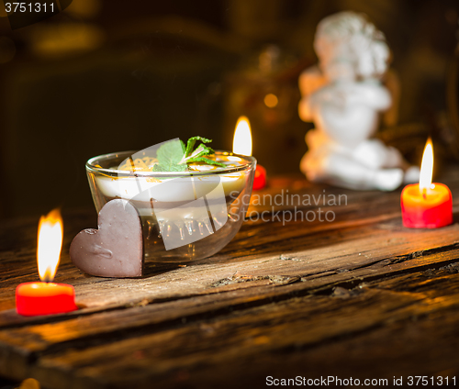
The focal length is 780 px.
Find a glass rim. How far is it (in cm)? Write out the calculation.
Position in the image: (162, 174)
Endpoints: (85, 167), (254, 165)
Apparent size = sqrt((254 - 85)^2 + (167 - 165)^2) = 169 px
Physical size ≈ 9.8 cm
Distance from the camera = focal length * physical size / apparent size = 780 * 9.8 / 169 = 45.2 cm
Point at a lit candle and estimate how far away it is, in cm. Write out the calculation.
Position in the image: (47, 272)
Endpoints: (42, 314), (53, 210)
Apparent size = sqrt((53 - 42)^2 + (314 - 210)^2) = 105 px
Physical size ≈ 5.3 cm
Distance from the camera = focal length * physical size / apparent size = 780 * 5.3 / 105 = 39.4 cm
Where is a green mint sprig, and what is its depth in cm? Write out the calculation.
Position in the image: (184, 155)
Endpoints: (158, 159), (213, 150)
Apparent size = sqrt((213 - 158)^2 + (159 - 150)^2) = 56 px
Physical size ≈ 3.3 cm
Distance from the camera = focal length * physical size / apparent size = 780 * 3.3 / 56 = 46.0 cm
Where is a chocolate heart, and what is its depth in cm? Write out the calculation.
Position in the image: (111, 243)
Endpoints: (91, 273), (134, 207)
Apparent size = sqrt((134 - 91)^2 + (273 - 207)^2) = 79 px
Physical size ≈ 4.4 cm
Distance from the camera = focal length * physical size / apparent size = 780 * 4.4 / 79 = 43.4 cm
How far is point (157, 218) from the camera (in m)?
0.444
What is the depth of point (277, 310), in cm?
39.2
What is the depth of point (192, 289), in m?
0.421
